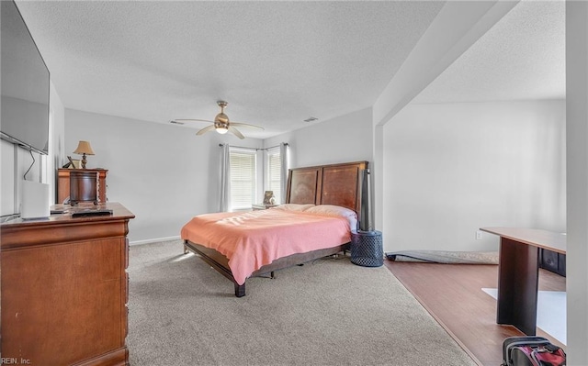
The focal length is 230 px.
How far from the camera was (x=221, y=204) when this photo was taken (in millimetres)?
5801

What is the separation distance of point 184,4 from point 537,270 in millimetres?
3480

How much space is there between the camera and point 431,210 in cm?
405

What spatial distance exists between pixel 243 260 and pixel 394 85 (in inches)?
112

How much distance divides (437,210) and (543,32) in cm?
267

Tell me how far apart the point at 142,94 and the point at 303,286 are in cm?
360

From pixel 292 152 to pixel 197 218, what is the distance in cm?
298

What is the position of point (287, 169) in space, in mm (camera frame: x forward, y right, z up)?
(6012, -177, 355)

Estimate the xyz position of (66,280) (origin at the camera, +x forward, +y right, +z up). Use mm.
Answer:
(1327, -1293, -554)

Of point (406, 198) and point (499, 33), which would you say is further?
point (406, 198)

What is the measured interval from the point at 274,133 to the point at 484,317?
210 inches

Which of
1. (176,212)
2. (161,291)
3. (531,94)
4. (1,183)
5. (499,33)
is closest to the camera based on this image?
(1,183)

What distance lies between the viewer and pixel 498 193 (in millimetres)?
3926

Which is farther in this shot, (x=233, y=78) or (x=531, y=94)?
(x=531, y=94)

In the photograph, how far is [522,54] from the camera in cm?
247

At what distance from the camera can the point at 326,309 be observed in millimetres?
2352

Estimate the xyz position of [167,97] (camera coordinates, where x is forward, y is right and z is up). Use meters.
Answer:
(3.64, -1.97, 1.33)

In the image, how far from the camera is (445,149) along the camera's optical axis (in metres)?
4.03

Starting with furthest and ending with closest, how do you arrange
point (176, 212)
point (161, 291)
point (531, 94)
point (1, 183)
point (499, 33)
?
point (176, 212)
point (531, 94)
point (161, 291)
point (499, 33)
point (1, 183)

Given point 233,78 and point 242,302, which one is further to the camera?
point 233,78

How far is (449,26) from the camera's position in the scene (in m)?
1.75

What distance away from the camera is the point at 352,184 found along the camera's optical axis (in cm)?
428

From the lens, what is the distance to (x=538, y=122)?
387 cm
